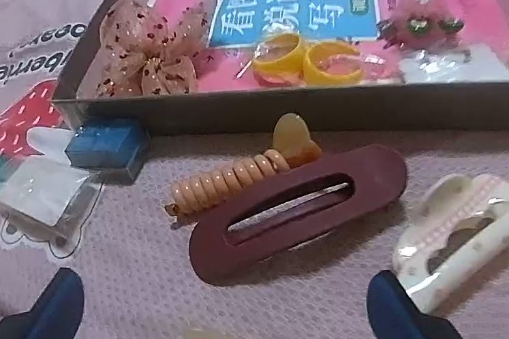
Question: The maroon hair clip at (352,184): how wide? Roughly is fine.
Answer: 3 centimetres

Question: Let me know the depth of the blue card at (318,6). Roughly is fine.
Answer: 28 centimetres

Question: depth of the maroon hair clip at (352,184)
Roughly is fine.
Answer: 18 centimetres

